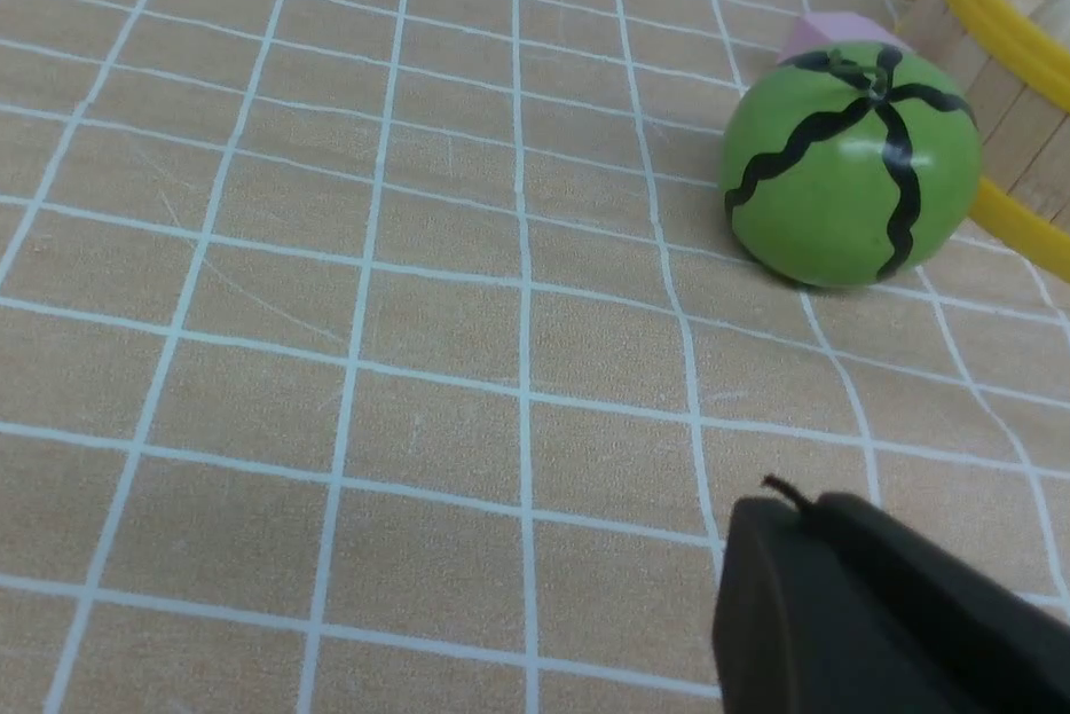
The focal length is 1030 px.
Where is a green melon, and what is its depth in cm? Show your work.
Location: (850, 169)
Endpoints: (750, 89), (947, 240)
Size in pixels = √((947 - 750)² + (240 - 89)²) = 248 px
Physical size ≈ 7.2 cm
Distance = focal length × physical size / size in pixels = 1030 × 7.2 / 248 = 29.9 cm
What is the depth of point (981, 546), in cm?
27.4
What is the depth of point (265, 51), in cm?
37.4
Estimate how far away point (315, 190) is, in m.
0.322
